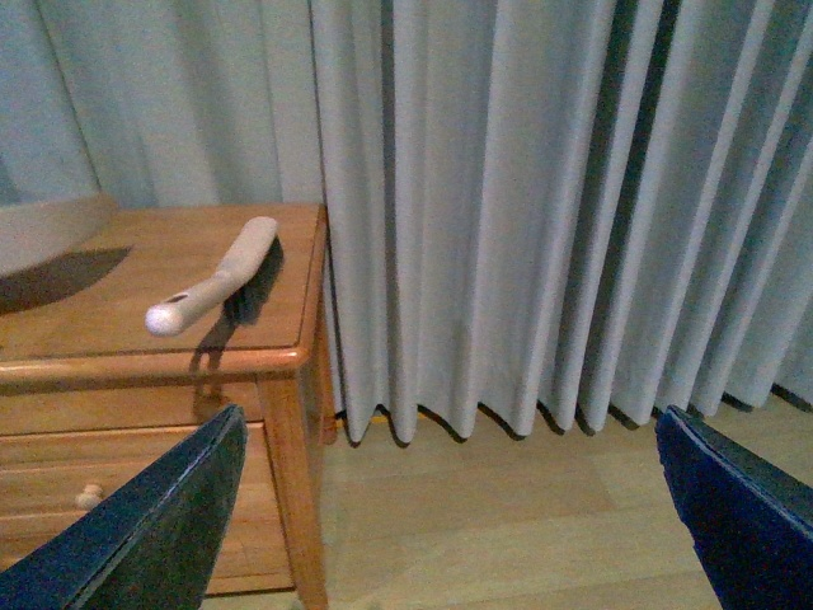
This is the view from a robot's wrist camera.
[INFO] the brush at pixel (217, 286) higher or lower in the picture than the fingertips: higher
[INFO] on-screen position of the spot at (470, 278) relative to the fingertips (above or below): above
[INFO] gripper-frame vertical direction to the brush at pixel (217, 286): down
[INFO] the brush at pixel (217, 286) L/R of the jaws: left
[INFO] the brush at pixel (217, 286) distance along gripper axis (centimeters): 30.8
